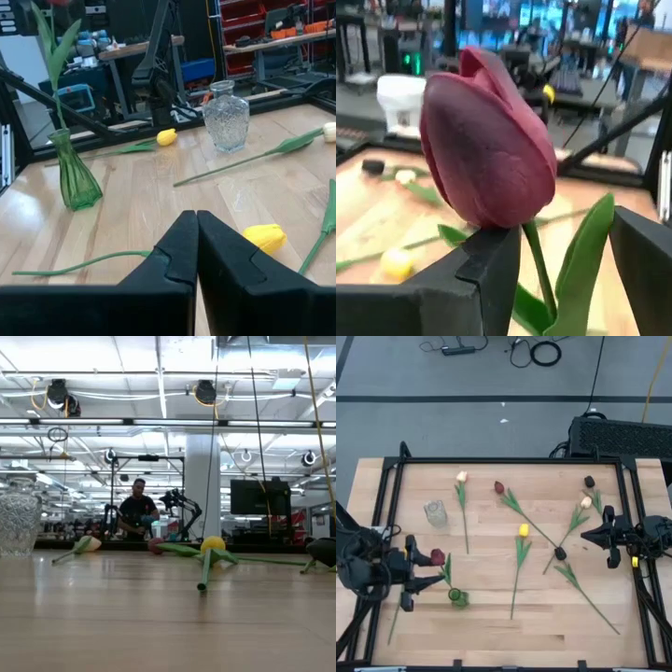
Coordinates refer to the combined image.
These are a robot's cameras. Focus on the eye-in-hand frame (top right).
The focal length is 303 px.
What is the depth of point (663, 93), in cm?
65.3
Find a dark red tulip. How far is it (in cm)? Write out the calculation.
Pixel: (488, 150)
Edge pixels: (434, 73), (532, 218)
Apparent size = √((532 - 434)² + (218 - 73)²) = 175 px
Real size ≈ 4.9 cm
Depth = focal length × real size / apparent size = 303 × 4.9 / 175 = 8.5 cm
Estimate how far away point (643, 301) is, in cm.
7.9
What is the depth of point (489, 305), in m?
0.068
